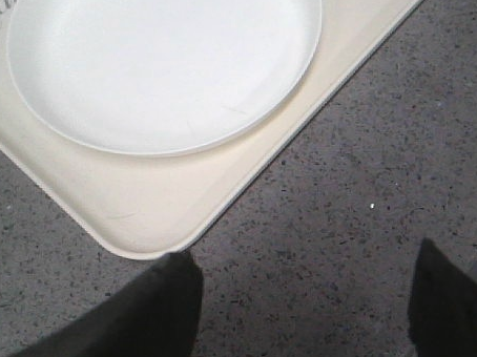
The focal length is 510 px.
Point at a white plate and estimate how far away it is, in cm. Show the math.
Pixel: (151, 48)
Edge pixels: (7, 49), (314, 49)
Size in pixels = 314 - 7 = 307 px
Physical size ~ 17.7 cm
Depth = focal length * physical size / size in pixels = 510 * 17.7 / 307 = 29.4 cm
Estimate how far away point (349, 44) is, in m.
0.316
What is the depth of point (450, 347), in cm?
9.8
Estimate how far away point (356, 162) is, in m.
0.284
